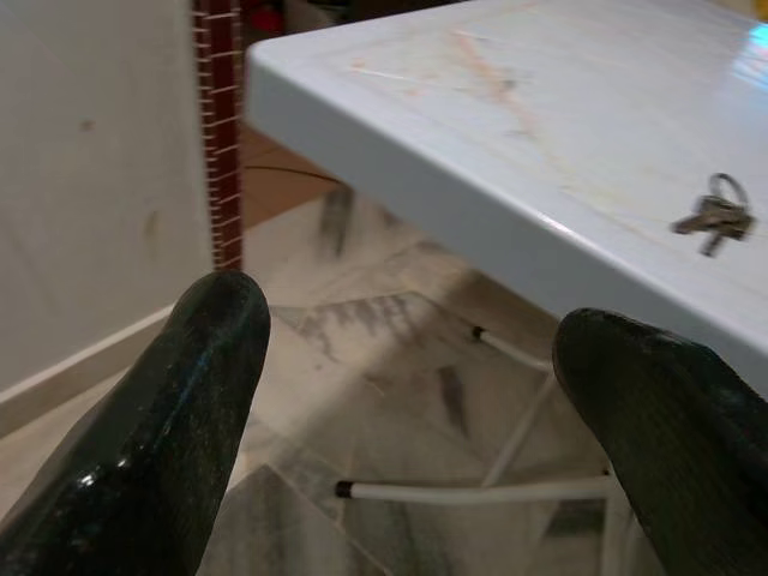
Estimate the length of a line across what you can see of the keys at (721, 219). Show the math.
Actual size ≈ 2.9 cm
Edges: (697, 200), (743, 238)
Size in the image = sqrt((743 - 697)^2 + (238 - 200)^2) = 60 px
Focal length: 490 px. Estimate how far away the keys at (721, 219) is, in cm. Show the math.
Depth = focal length * actual size / size in the image = 490 * 2.9 / 60 = 23.7 cm
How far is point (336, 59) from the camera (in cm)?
28.9
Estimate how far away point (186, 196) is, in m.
0.792
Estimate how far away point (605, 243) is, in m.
0.209
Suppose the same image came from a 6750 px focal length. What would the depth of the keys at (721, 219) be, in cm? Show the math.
Depth = focal length * actual size / size in the image = 6750 * 2.9 / 60 = 326.2 cm
